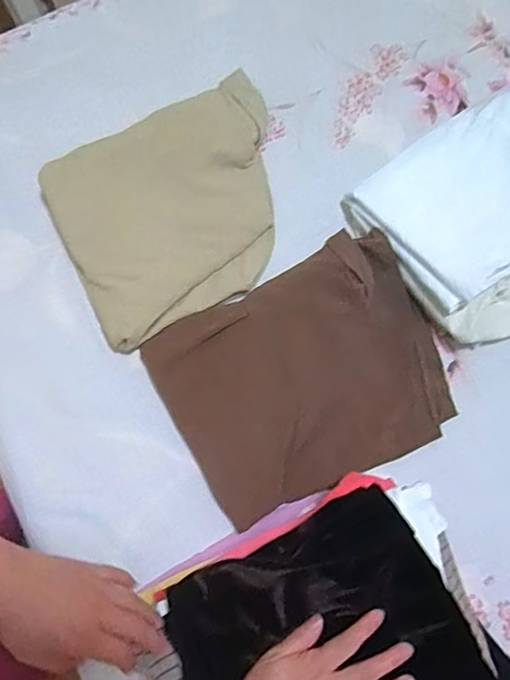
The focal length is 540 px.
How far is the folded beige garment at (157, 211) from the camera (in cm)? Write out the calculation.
Endpoints: (48, 213), (267, 107)
Actual size ≈ 35.3 cm
Size in the image = sqrt((267 - 48)^2 + (213 - 107)^2) = 243 px
Depth = focal length * actual size / size in the image = 540 * 35.3 / 243 = 78.4 cm
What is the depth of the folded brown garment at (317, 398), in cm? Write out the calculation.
Endpoints: (182, 438), (425, 318)
Actual size ≈ 35.7 cm
Size in the image = sqrt((425 - 182)^2 + (438 - 318)^2) = 271 px
Depth = focal length * actual size / size in the image = 540 * 35.7 / 271 = 71.1 cm
